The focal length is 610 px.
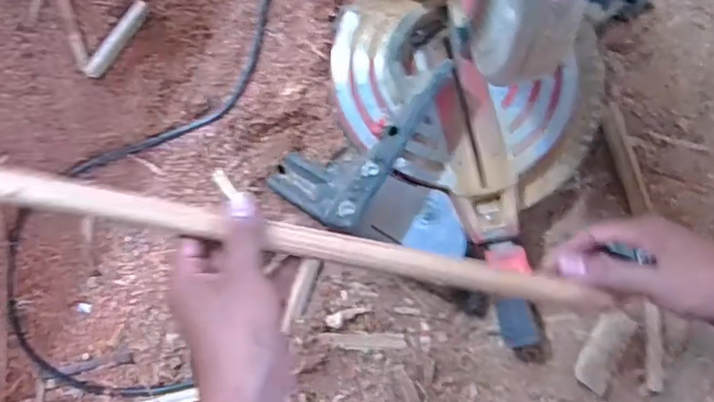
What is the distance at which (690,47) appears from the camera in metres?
0.754

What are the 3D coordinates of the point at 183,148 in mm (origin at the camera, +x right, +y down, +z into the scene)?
(-209, -64, 717)

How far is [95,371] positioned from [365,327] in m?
0.309

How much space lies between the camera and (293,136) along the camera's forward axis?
72.2 centimetres

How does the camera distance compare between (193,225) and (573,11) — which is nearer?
(573,11)

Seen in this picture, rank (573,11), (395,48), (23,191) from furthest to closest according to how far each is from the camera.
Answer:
1. (395,48)
2. (23,191)
3. (573,11)

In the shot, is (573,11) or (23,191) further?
(23,191)

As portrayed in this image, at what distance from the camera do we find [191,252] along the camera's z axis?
441 millimetres

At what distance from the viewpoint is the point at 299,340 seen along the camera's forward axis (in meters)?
0.693

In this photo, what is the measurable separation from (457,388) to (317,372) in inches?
6.22

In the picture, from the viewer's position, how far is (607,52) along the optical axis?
744mm

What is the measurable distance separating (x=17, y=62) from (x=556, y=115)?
0.646 metres

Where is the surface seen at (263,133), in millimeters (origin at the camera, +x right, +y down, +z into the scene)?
(-113, -81, 722)

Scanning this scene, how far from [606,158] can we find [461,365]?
11.51 inches

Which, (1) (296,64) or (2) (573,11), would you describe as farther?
(1) (296,64)

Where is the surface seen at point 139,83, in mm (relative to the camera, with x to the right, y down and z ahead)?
(-267, -144, 720)

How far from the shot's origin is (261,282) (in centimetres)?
41.0

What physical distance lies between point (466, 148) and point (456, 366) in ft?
0.810

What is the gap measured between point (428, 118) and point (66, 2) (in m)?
0.468

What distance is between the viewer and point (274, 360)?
39.3 cm

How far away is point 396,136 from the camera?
630 millimetres

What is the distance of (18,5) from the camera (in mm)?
716

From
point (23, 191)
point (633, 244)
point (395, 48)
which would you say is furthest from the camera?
point (395, 48)
